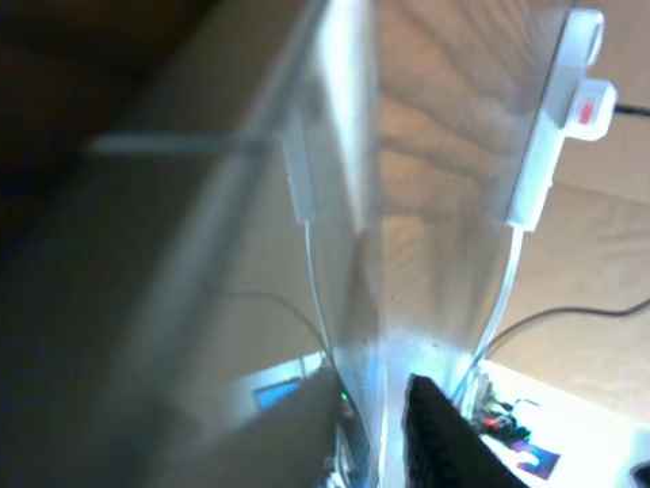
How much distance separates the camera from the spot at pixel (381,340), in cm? 15.1 centimeters
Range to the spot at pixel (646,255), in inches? 29.4 inches
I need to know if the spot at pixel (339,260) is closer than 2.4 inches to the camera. No
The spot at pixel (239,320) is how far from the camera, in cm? 7.5 centimeters
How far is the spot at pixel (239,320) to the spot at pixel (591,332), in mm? 940 millimeters
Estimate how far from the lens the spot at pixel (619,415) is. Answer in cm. 84.3 centimeters
